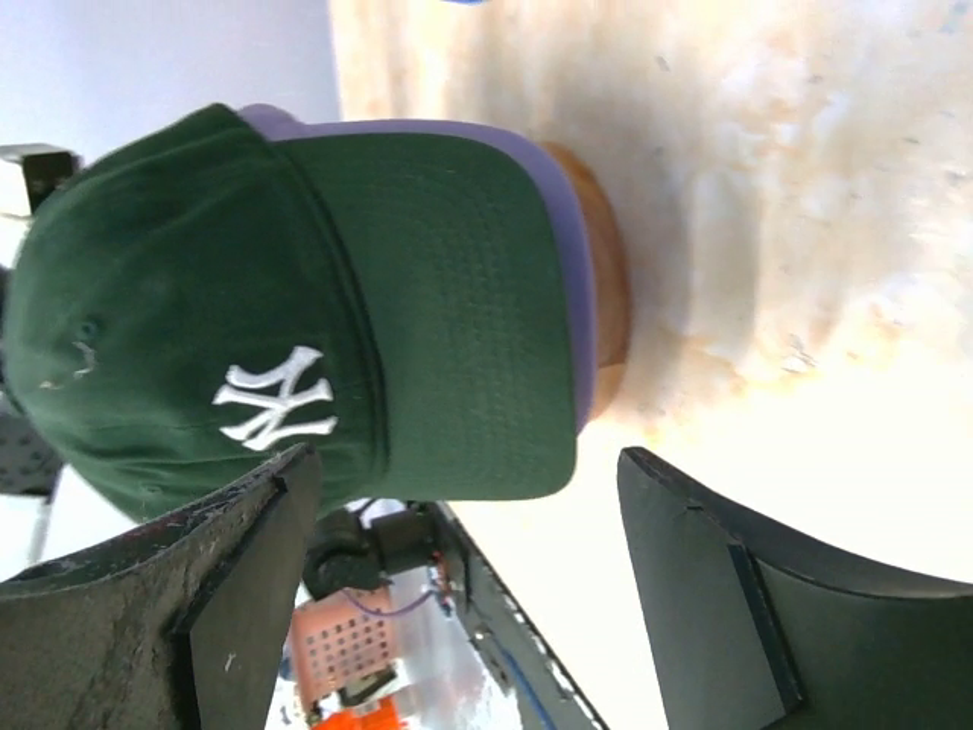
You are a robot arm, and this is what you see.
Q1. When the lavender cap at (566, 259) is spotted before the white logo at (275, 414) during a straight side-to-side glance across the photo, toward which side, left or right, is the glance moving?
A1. left

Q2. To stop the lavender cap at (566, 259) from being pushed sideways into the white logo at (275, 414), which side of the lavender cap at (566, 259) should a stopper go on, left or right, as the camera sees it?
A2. left

